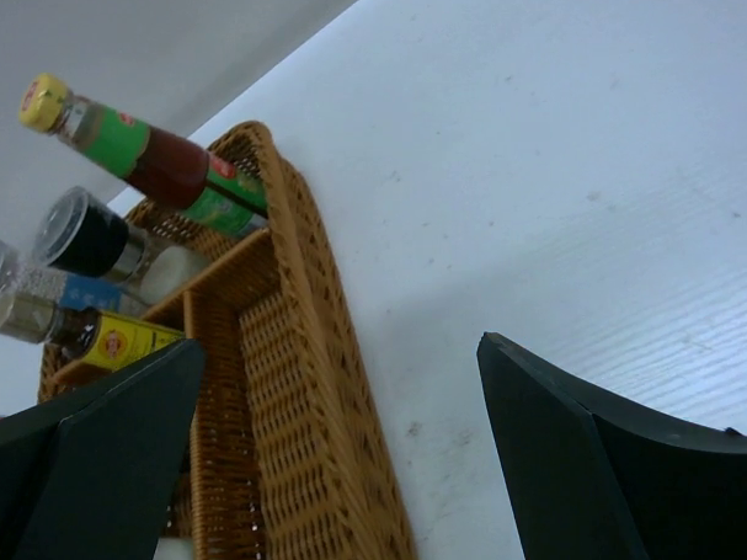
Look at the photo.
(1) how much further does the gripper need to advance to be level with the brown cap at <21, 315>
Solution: Still 8.8 centimeters.
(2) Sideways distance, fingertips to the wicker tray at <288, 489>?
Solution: Approximately 3.7 centimeters to the left.
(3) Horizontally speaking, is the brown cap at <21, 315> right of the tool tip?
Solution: no
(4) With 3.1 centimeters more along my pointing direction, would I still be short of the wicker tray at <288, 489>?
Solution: no
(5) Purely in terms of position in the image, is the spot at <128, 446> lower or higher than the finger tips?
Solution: The spot at <128, 446> is lower in the image.
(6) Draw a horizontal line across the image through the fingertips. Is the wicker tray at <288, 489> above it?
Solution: No.
